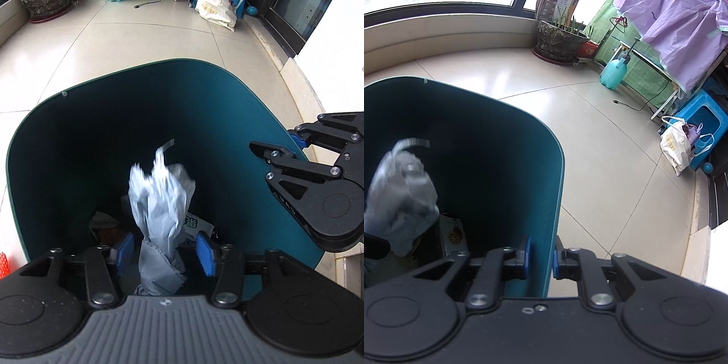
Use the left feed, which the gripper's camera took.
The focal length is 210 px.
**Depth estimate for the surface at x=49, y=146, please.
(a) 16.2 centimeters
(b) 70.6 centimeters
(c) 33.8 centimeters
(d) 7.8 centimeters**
(a) 16.2 centimeters

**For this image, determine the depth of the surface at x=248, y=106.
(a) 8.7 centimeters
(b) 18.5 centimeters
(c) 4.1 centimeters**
(b) 18.5 centimeters

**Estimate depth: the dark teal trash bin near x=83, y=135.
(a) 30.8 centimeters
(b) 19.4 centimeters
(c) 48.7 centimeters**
(b) 19.4 centimeters

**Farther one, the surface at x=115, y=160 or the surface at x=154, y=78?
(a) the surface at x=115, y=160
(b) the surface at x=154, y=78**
(a) the surface at x=115, y=160

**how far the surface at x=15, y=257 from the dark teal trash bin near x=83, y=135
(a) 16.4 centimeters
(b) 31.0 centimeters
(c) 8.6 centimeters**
(b) 31.0 centimeters

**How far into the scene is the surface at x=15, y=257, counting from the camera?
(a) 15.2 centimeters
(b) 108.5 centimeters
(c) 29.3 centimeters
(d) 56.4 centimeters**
(c) 29.3 centimeters

